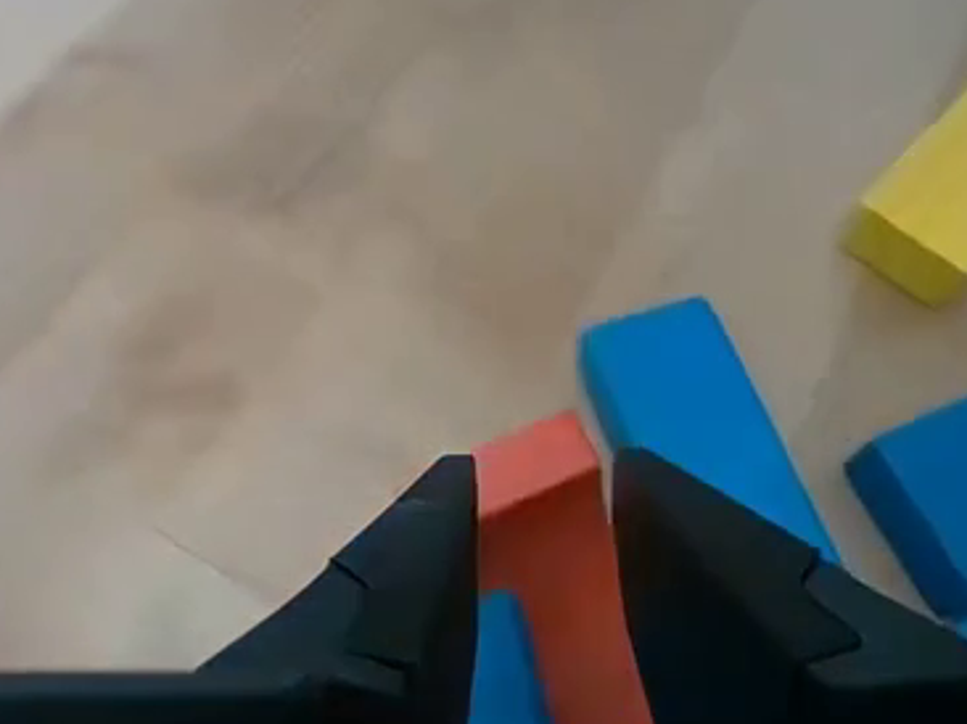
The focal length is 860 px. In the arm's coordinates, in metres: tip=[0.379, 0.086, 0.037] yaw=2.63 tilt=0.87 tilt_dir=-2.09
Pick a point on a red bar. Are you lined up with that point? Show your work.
Red bar: pixel (561, 595)
Where the gripper would land if it went straight down: (524, 546)
Gap right in the picture ~ 0.005 m
Gap up in the picture ~ -0.006 m
Picture right, in the arm's axes = (cos(yaw), sin(yaw)) = (cos(2.63), sin(2.63)) = (-0.872, 0.490)
Picture up, in the arm's axes = (-sin(yaw), cos(yaw)) = (-0.490, -0.872)
Move = gap right * picture right + gap up * picture up = 0.005 * (-0.872, 0.490) + (-0.006) * (-0.490, -0.872) = (-0.001, 0.008) m
Goal = tip + move = (0.379, 0.086) + (-0.001, 0.008) = (0.378, 0.094) m
Distance to move = sqrt((-0.001)**2 + 0.008**2) = 0.008 m
Lined up (within 0.02 m)? 0.008 < 0.02, so yes
